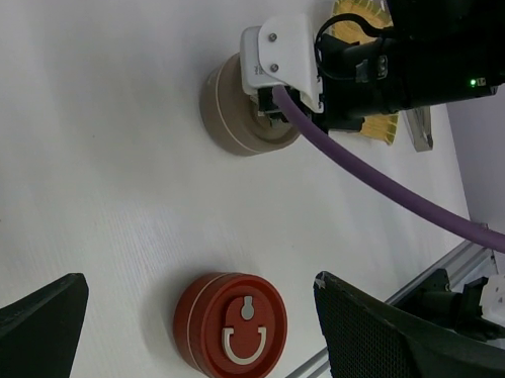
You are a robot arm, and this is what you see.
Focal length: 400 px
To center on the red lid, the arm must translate right.
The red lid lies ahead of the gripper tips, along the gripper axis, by 112mm.
